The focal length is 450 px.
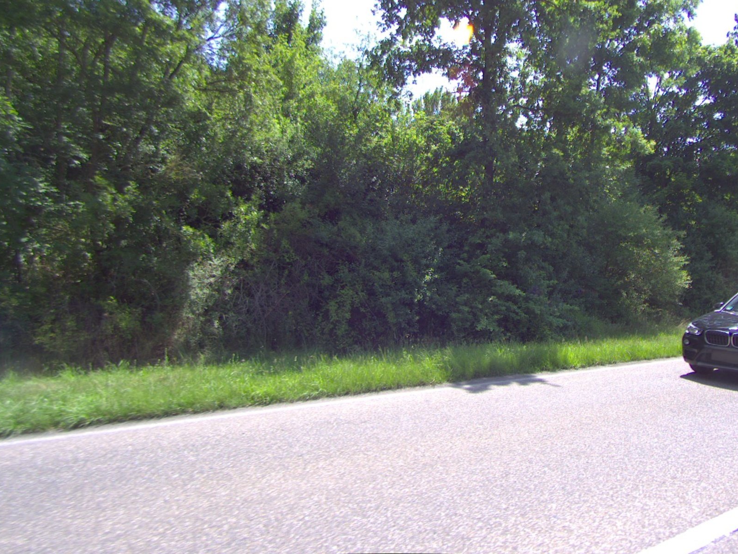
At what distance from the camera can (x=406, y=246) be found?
1147cm

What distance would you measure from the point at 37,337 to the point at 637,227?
641 inches

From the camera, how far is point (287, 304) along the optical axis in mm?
10528

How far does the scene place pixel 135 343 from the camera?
9.17 m

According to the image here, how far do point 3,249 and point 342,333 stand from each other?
23.6ft

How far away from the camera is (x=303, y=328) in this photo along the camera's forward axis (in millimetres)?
10797

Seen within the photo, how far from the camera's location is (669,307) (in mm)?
17451

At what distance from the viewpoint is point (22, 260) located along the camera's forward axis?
422 inches

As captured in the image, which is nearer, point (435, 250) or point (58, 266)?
point (58, 266)

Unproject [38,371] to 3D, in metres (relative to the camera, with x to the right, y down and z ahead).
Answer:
(-5.61, 1.56, 8.12)

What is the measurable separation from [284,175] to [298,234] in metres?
3.49

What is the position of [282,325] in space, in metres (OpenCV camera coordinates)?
(-1.90, 1.04, 10.19)

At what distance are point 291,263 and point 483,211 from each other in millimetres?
6243

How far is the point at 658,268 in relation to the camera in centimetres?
1547

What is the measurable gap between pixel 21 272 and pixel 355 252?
7.09m

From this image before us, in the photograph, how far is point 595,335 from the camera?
11.6 meters

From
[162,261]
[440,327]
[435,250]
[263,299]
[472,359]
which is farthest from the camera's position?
[435,250]

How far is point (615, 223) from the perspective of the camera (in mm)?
16524

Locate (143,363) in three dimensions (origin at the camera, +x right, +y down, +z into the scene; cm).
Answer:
(-415, 153, 866)

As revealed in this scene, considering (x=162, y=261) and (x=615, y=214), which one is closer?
(x=162, y=261)

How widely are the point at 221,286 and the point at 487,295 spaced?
252 inches

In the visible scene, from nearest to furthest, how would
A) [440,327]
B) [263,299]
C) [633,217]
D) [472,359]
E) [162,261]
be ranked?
[472,359] < [162,261] < [263,299] < [440,327] < [633,217]

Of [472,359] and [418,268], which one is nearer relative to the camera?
[472,359]
